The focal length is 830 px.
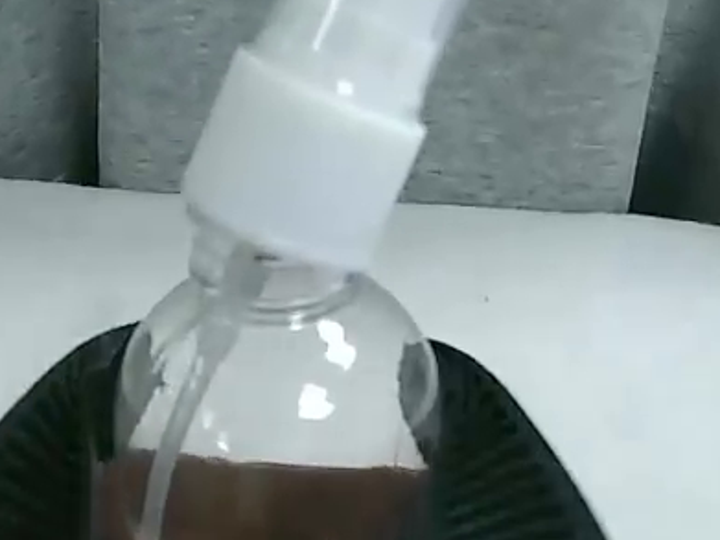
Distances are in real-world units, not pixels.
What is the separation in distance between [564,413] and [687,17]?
0.415 ft

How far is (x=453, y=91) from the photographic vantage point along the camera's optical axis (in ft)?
0.851

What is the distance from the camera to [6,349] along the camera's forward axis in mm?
238

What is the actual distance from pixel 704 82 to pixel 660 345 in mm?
89

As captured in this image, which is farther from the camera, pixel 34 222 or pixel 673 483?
pixel 34 222

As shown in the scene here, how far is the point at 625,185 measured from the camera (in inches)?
10.97

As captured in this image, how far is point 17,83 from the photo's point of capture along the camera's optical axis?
0.293 m

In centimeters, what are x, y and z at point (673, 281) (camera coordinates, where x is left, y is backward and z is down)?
(-9.5, -26.3, 0.3)

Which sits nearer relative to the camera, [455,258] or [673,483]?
[673,483]

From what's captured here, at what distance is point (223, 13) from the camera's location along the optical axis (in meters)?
0.252

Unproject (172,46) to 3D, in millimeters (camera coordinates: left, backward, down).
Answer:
(60, -261, -71)

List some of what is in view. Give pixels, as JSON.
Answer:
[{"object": "held bottle", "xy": [280, 428]}]

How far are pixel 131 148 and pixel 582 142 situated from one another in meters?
0.152

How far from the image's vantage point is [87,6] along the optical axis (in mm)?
268

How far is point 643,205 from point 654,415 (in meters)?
0.101

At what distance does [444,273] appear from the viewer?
0.869 ft

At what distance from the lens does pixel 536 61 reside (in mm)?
251
